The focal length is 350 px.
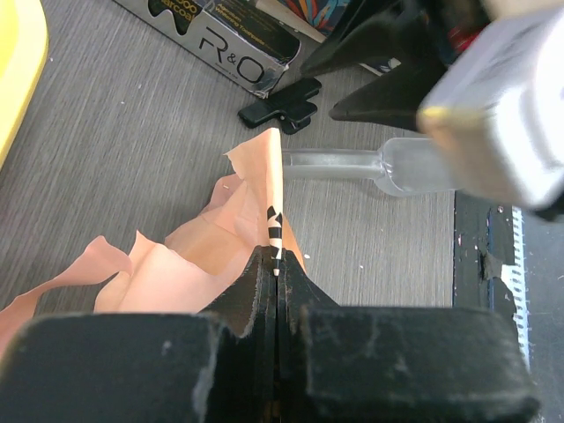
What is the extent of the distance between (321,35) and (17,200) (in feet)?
1.058

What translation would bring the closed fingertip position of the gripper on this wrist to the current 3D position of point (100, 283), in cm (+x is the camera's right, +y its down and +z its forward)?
(-12.5, 3.1, 9.3)

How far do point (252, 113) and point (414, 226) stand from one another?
8.52 inches

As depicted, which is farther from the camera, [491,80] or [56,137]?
[56,137]

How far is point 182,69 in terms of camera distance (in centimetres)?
31.0

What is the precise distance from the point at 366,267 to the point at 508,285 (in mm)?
217

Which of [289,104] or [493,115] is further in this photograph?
[289,104]

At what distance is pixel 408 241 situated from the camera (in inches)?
14.88

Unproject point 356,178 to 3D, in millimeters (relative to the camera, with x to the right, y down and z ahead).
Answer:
(73, -34, 342)

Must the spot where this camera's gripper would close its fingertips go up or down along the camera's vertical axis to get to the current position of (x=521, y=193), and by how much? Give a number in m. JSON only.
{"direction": "up", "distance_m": 0.024}

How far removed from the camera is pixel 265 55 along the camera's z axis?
0.960 ft

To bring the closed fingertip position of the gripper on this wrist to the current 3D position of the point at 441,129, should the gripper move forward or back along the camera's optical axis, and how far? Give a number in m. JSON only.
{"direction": "back", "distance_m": 0.055}

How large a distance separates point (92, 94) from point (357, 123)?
0.853ft

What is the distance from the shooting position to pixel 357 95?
23.5cm

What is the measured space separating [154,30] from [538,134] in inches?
12.60

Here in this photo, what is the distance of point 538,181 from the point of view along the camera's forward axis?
8.8cm

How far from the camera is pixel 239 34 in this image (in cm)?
28.5

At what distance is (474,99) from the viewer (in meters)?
0.088

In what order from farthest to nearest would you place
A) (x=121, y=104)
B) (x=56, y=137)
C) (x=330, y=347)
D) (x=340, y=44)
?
(x=121, y=104)
(x=56, y=137)
(x=340, y=44)
(x=330, y=347)

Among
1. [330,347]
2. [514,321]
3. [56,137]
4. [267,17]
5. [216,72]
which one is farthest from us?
[514,321]

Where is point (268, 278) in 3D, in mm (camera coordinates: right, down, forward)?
(-4, 20, 105)

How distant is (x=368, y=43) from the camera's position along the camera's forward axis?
0.173 meters

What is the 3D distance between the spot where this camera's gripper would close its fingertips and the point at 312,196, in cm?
19.4

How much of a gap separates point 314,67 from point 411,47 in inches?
2.72

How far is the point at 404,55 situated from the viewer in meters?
0.161

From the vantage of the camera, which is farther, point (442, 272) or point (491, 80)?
point (442, 272)

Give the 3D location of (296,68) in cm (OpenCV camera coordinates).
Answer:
(1.5, -15.4, 36.6)
